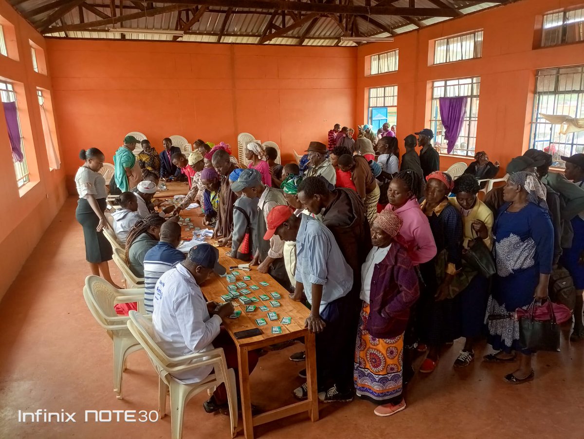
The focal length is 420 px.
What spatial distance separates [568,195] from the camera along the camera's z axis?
145 inches

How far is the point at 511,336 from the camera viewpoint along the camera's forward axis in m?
3.48

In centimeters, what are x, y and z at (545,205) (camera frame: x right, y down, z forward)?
(195, -11, 323)

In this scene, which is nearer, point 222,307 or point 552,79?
point 222,307

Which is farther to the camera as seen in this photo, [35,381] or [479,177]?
[479,177]

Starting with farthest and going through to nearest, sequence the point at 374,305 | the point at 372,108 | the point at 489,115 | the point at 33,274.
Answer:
the point at 372,108 → the point at 489,115 → the point at 33,274 → the point at 374,305

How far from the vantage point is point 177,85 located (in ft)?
40.3

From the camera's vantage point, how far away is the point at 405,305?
9.02ft

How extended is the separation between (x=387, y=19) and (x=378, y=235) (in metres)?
11.4

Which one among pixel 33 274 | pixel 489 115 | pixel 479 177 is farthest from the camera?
pixel 489 115

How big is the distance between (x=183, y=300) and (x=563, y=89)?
8.66 m

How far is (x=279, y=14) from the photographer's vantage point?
12.2 meters

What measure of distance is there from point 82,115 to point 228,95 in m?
4.17

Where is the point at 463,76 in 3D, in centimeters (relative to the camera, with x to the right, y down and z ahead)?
(410, -343, 1006)

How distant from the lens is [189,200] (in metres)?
6.02

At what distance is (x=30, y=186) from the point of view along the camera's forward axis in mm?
7594

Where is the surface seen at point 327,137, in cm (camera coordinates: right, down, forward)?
(121, -278, 1418)

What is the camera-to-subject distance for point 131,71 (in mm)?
11766

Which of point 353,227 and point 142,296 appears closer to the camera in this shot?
point 353,227

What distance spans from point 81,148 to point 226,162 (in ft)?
28.9

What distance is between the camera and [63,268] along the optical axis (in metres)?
6.32

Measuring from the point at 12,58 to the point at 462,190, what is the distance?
27.0 ft

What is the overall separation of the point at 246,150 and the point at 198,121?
7306 millimetres
